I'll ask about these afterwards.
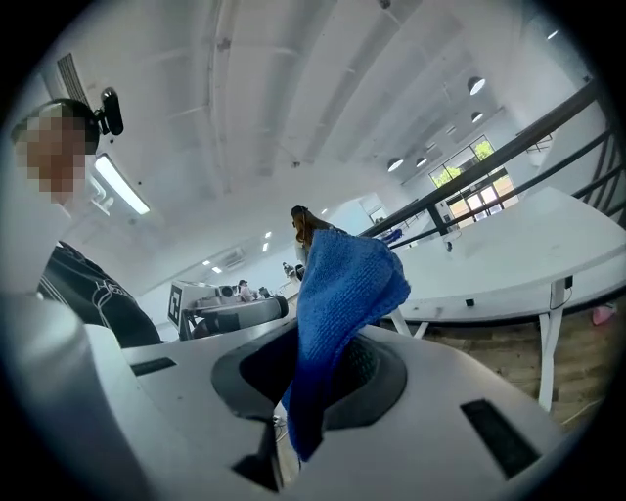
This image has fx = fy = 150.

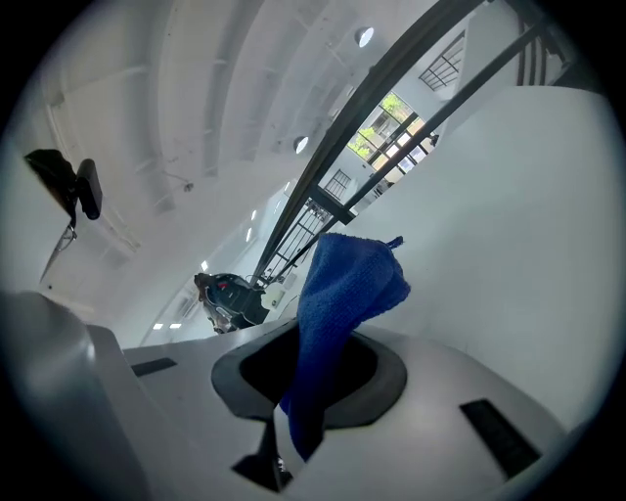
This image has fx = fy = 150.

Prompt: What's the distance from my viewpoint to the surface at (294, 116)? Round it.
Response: The depth of the surface at (294, 116) is 362 cm.

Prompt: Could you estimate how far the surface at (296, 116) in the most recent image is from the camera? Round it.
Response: The camera sees the surface at (296, 116) in the most recent image at a depth of 366 cm.

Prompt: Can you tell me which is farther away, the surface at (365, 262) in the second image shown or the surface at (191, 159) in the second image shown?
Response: Measured from the camera, the farther of the surface at (365, 262) in the second image shown and the surface at (191, 159) in the second image shown is the surface at (191, 159) in the second image shown.

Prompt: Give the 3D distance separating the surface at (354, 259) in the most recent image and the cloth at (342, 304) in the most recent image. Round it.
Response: The 3D distance between the surface at (354, 259) in the most recent image and the cloth at (342, 304) in the most recent image comes to 3 cm.

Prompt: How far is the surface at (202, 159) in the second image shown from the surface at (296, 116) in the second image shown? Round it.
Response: The Euclidean distance from the surface at (202, 159) in the second image shown to the surface at (296, 116) in the second image shown measures 306 cm.

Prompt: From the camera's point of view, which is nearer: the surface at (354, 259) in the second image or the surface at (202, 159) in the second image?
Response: When the surface at (354, 259) in the second image and the surface at (202, 159) in the second image are compared by distance to the camera, the closer is the surface at (354, 259) in the second image.

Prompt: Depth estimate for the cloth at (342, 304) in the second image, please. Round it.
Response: The cloth at (342, 304) in the second image lies at roughly 8 cm from the camera.

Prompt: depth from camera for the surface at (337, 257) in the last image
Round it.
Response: The surface at (337, 257) in the last image has a depth from the camera of 10 cm.

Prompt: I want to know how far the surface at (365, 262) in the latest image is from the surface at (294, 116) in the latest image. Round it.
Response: Straight-line distance, the surface at (365, 262) in the latest image to the surface at (294, 116) in the latest image: 539 cm.

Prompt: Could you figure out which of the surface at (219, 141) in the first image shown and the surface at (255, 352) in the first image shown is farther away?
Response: Of the surface at (219, 141) in the first image shown and the surface at (255, 352) in the first image shown, the more remote from the camera is the surface at (219, 141) in the first image shown.

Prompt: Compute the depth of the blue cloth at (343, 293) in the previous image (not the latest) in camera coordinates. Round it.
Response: The range from the camera to the blue cloth at (343, 293) in the previous image (not the latest) is 8 cm.

